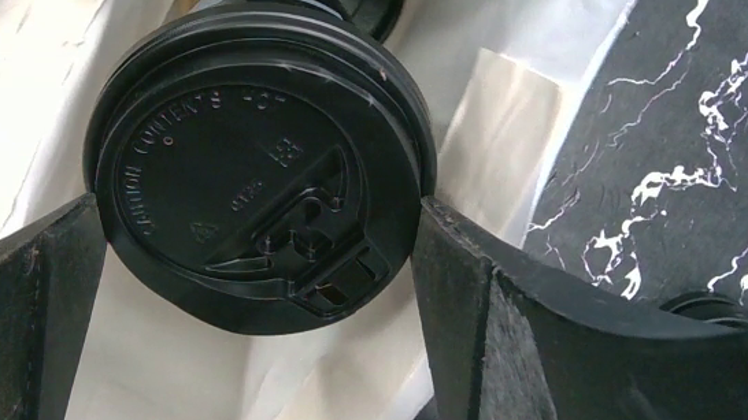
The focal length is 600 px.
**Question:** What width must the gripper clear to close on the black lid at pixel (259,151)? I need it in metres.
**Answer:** about 0.081 metres

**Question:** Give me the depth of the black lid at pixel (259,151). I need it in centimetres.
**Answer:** about 13.7 centimetres

